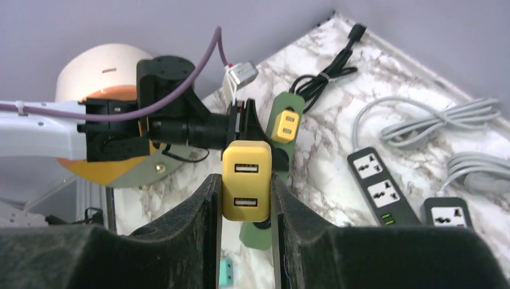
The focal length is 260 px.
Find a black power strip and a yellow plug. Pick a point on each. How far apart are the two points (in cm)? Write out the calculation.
Black power strip: pixel (392, 210), depth ≈ 37.0 cm
Yellow plug: pixel (287, 118), depth ≈ 36.9 cm
Gap across the image ≈ 19.9 cm
Depth gap = 37.0 − 36.9 = 0.1 cm
Distance = √(gap across the image² + depth gap²) = √(19.9² + 0.1²) = 19.9 cm
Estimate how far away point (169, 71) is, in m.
0.314
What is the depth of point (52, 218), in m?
0.465
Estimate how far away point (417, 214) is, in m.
0.383
